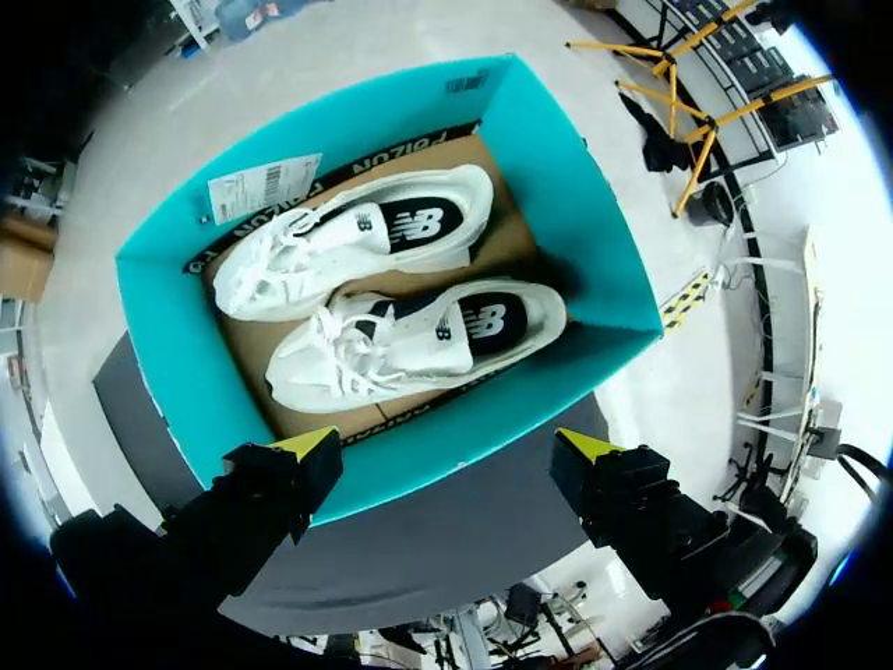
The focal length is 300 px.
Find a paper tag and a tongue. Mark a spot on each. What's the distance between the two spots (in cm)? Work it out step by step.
Paper tag: at (253, 189), depth ≈ 20.5 cm
Tongue: at (433, 349), depth ≈ 21.7 cm
Difference in the image plane ≈ 22.0 cm
Depth difference = 21.7 - 20.5 = 1.2 cm
Distance = sqrt(difference in the image plane^2 + depth difference^2) = sqrt(22.0^2 + 1.2^2) = 22.0 cm
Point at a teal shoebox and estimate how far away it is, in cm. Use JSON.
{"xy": [380, 119], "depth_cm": 21.1}
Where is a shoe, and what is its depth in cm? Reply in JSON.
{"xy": [410, 222], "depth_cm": 26.9}
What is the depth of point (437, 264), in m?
0.295
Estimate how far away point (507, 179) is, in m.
0.314
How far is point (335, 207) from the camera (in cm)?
21.6
